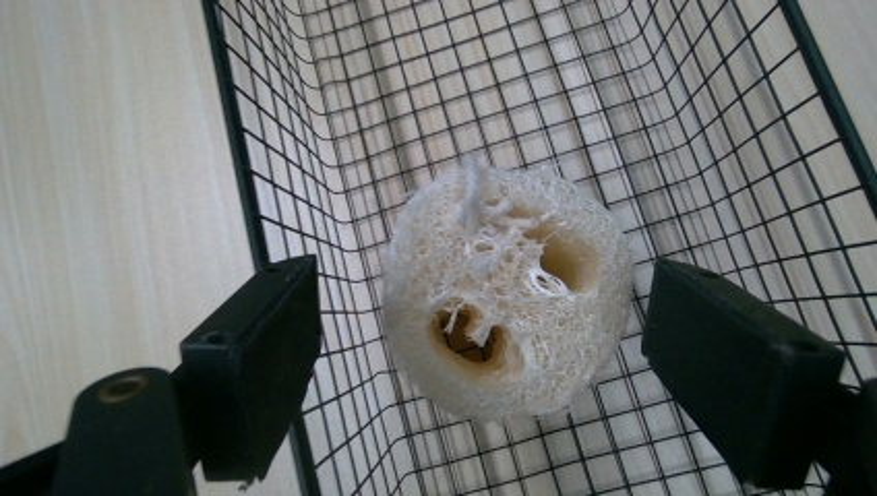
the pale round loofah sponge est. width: 56 mm
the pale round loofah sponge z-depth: 104 mm
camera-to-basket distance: 187 mm
